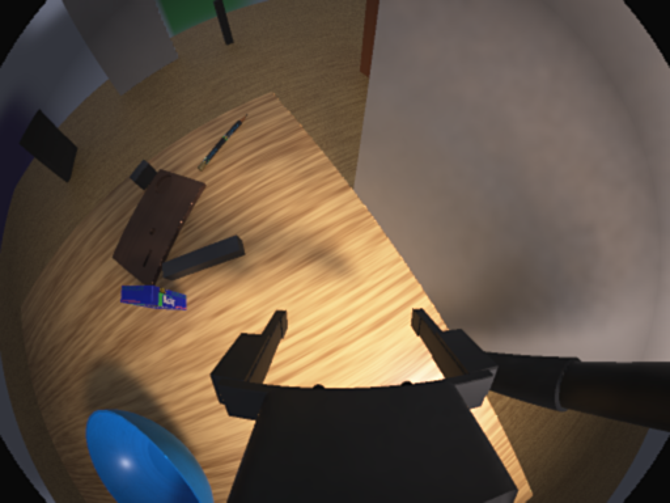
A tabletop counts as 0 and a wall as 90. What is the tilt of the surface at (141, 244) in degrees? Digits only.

0

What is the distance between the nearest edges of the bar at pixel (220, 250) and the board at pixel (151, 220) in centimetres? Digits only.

1.4

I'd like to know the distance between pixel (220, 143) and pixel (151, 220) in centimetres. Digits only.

15.8

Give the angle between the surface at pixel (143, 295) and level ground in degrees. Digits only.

0

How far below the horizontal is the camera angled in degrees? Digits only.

73

